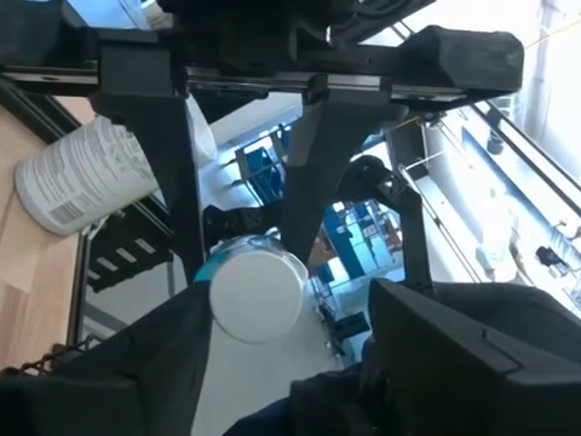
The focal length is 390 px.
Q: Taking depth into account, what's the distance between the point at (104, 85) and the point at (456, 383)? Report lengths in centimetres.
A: 11.9 cm
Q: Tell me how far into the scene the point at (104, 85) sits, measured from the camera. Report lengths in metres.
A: 0.115 m
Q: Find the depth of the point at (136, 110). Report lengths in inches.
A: 4.7 in
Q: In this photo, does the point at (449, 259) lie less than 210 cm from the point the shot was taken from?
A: no
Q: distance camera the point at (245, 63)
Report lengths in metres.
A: 0.126 m
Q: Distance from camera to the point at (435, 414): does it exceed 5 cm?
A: yes
